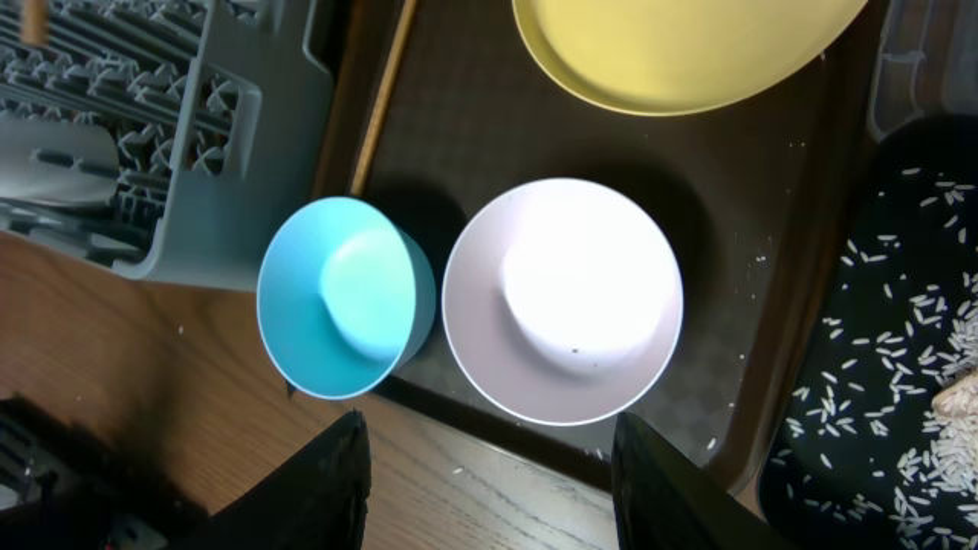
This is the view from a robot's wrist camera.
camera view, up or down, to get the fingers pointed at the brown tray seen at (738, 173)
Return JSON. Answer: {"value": "up"}
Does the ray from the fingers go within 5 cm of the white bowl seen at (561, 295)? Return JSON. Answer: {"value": false}
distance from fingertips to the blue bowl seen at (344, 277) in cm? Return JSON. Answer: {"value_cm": 27.2}
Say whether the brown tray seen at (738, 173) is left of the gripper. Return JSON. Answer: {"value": false}
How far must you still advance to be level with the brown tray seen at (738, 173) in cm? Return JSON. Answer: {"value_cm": 18.2}
